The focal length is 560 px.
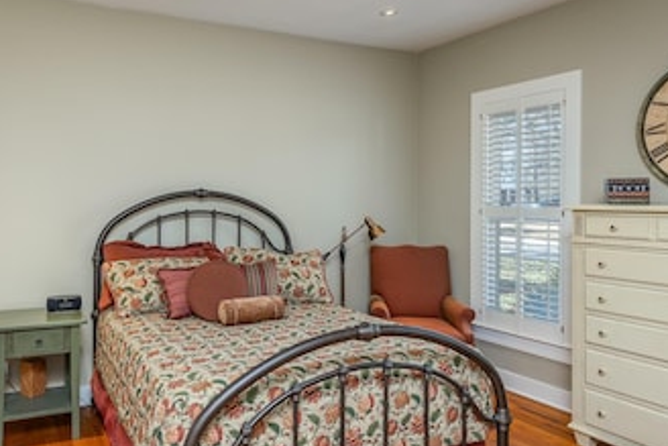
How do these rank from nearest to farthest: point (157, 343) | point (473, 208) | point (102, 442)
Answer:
point (157, 343) < point (102, 442) < point (473, 208)

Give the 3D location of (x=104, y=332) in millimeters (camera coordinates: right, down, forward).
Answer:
(-1386, 659, 3237)

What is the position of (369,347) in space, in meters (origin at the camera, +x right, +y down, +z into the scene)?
(0.14, 0.55, 2.56)

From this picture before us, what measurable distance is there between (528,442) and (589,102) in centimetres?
215

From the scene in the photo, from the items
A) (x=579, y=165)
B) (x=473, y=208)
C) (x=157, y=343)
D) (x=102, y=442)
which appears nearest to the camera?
(x=157, y=343)

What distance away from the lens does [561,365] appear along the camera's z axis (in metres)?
4.11

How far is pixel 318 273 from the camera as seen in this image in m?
3.87

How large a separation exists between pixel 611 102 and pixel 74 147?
11.4ft

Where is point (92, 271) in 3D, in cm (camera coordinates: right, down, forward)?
(-165, 33, 364)

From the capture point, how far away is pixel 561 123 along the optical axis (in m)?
4.05

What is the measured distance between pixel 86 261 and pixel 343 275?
204cm

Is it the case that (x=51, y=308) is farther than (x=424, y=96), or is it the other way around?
(x=424, y=96)

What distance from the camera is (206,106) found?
4094 mm

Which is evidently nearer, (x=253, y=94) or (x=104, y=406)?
(x=104, y=406)

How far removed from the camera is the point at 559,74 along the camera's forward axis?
403 centimetres

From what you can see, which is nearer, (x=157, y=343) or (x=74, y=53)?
(x=157, y=343)

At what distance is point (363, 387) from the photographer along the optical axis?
2.31m

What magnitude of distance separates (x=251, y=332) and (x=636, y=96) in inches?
106

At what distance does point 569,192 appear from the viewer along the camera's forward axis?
4000 millimetres

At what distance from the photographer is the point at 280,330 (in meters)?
2.96

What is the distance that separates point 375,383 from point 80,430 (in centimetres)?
198

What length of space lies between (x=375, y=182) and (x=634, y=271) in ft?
7.27

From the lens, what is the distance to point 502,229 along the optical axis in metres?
4.48
